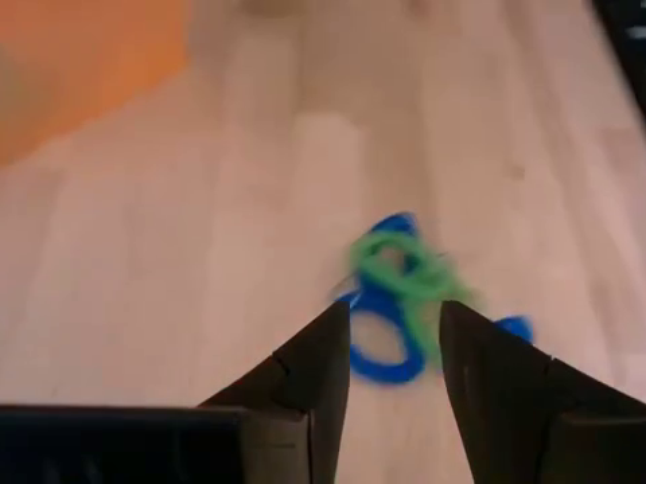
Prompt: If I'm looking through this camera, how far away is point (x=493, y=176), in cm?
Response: ~29.8cm.

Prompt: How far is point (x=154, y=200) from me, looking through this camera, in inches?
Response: ~10.3in.

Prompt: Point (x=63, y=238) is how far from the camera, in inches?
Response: ~9.6in.

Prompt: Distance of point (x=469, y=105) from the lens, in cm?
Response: ~32.6cm.

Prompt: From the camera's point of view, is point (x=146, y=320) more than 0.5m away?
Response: No.

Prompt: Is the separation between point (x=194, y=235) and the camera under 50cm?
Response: Yes.

